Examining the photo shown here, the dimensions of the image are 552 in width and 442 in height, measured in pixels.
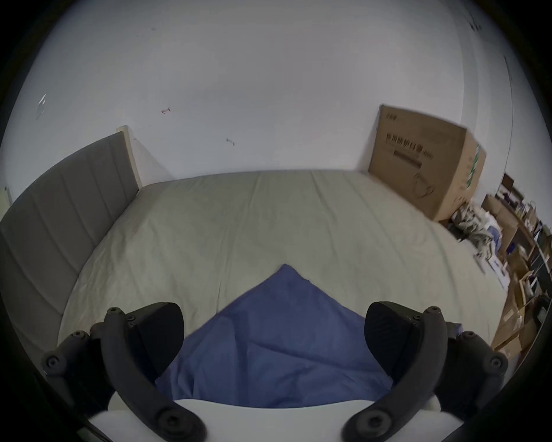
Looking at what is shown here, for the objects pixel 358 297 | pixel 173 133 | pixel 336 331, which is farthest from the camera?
pixel 173 133

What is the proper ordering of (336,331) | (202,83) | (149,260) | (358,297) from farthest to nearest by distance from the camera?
(202,83), (149,260), (358,297), (336,331)

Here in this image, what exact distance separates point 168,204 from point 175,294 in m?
0.432

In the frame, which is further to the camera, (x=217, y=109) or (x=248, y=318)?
(x=217, y=109)

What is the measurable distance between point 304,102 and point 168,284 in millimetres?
948

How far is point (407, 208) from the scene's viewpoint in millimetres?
642

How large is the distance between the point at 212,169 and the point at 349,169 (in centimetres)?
86.0

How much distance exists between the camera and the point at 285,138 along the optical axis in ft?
2.700

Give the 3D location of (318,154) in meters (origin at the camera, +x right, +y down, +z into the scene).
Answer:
(0.248, -0.391, 0.911)

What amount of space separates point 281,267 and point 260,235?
123 mm

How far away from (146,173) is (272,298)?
96.7 centimetres

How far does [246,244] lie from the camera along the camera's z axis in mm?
434

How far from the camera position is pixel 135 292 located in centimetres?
28.1

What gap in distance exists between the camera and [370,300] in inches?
11.97

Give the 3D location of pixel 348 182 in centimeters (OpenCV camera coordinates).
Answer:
(38.7, -20.7, 81.6)

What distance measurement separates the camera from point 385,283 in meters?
0.336

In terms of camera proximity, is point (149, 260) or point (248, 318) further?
point (149, 260)

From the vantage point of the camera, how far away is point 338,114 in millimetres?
775

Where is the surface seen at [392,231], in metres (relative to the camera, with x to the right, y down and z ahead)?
(0.417, 0.036, 0.498)

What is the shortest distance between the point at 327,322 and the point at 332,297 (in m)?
0.062

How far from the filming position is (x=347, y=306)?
0.976 feet

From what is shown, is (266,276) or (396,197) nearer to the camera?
(266,276)

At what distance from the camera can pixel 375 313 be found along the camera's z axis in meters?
0.068
